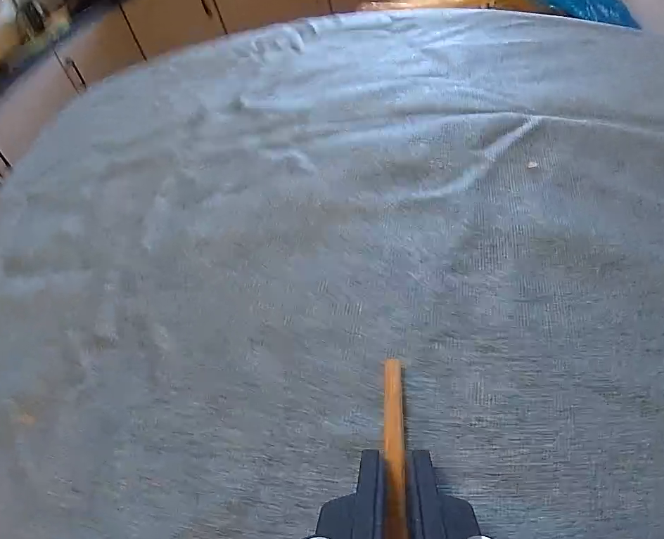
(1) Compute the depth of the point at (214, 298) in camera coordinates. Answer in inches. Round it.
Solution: About 7in from the camera.
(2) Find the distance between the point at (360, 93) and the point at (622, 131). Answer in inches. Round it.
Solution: Straight line: 6in.
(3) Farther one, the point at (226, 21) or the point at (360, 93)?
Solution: That would be the point at (226, 21).
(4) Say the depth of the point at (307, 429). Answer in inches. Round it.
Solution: Roughly 5in.
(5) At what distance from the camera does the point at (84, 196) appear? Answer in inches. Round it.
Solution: The point at (84, 196) sits about 11in away.
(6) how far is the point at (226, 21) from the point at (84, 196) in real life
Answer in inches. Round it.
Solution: roughly 51in
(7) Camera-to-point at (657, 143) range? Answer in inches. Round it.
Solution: Close to 7in.
